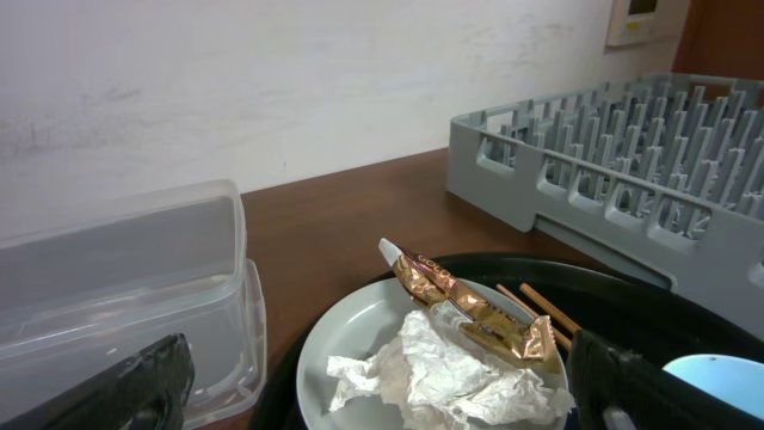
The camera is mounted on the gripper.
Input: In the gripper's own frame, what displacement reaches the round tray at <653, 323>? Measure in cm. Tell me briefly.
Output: Move the gripper 22.5cm right, 14.7cm down and 17.7cm forward.
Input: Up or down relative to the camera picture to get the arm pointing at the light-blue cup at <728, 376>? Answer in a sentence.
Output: In image space, the end effector points at the light-blue cup at <728, 376> after moving down.
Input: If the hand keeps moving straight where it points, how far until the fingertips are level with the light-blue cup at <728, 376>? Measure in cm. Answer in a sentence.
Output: The along-axis distance from the fingertips to the light-blue cup at <728, 376> works out to 6.4cm.
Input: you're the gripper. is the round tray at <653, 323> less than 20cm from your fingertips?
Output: No.
